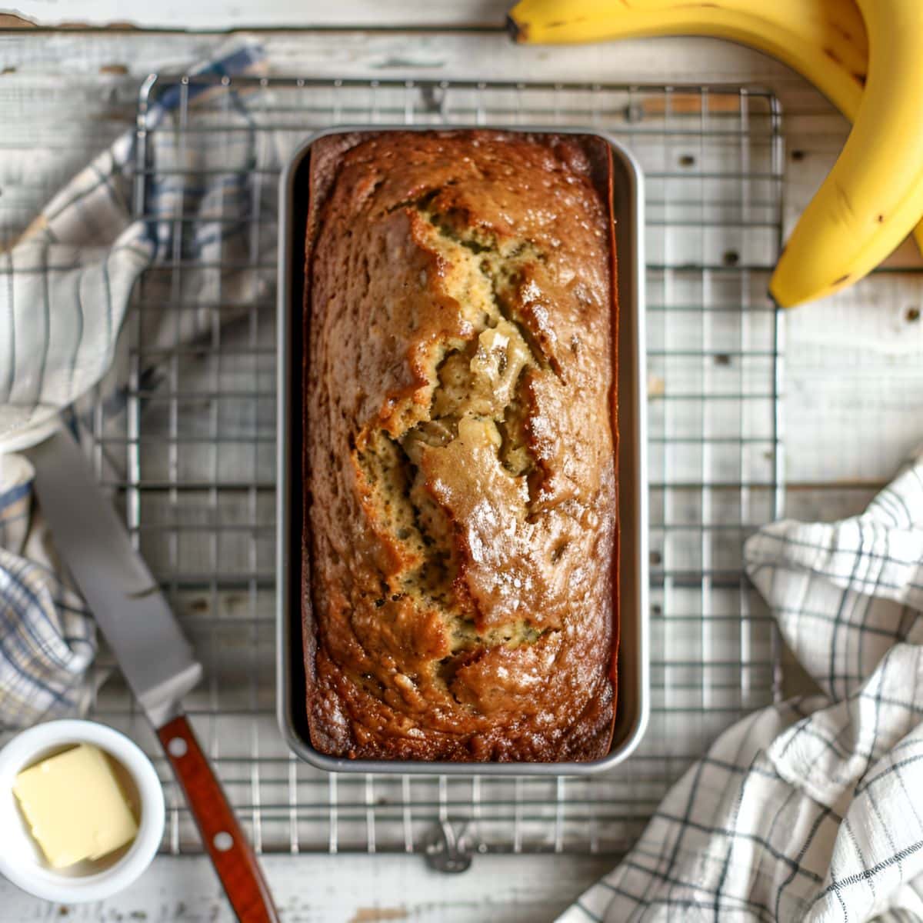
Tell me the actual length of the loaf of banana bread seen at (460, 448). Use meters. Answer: 0.214
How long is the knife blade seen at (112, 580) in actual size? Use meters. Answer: 0.114
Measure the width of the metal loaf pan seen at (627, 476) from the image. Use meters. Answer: 0.131
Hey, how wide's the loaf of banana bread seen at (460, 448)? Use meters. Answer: 0.104
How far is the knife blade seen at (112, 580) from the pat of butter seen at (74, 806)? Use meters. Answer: 0.084
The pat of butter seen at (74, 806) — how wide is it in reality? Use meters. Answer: 0.037
